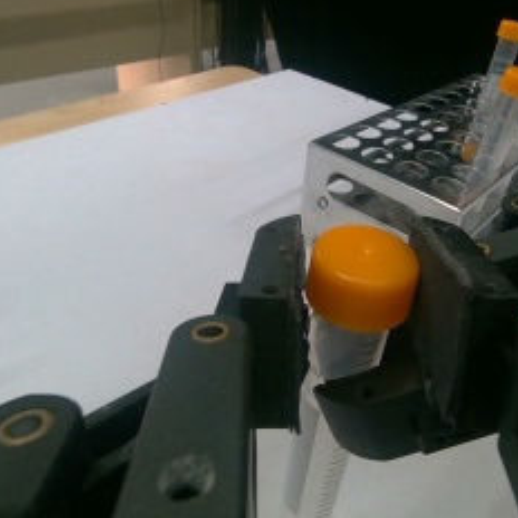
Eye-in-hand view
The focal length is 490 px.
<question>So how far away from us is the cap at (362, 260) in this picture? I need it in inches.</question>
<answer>3.8 in</answer>
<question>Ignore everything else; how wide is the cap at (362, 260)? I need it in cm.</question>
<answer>2.1 cm</answer>
